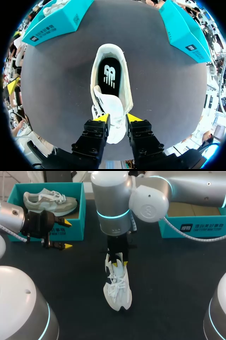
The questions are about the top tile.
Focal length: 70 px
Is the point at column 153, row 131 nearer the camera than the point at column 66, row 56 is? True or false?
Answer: False.
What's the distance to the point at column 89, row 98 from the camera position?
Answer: About 9.0 inches.
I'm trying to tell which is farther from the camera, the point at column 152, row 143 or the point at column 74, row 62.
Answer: The point at column 74, row 62.
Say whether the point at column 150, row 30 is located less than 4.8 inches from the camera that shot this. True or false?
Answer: False.
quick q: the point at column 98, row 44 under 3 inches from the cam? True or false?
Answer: False.
